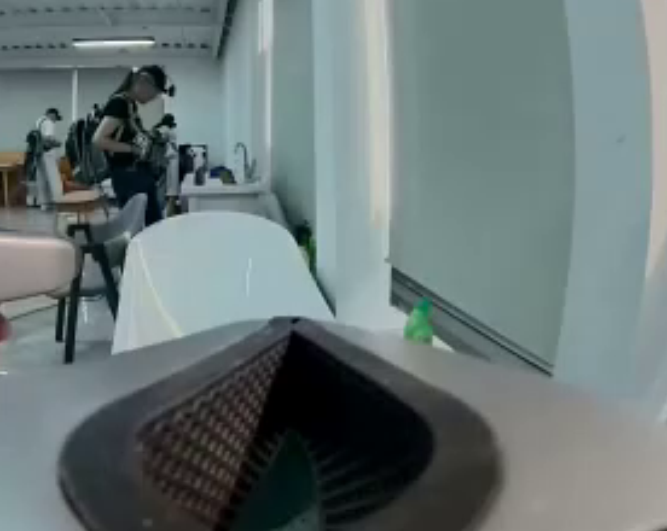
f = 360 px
**What depth would a depth sensor at the camera report for point column 134, row 162? No need to be exact.**
2.0 meters

**which is nearer, point column 25, row 121 or point column 506, row 100**
Point column 506, row 100

**Work out which of point column 66, row 88 and point column 119, row 162 is closer to the camera.**
Point column 119, row 162

**camera to point column 283, row 27 distance pls
No need to be exact.**
2.1 meters

**Can you tell how far point column 8, row 121 is from the camera? No need to be exact.**
3.3 meters

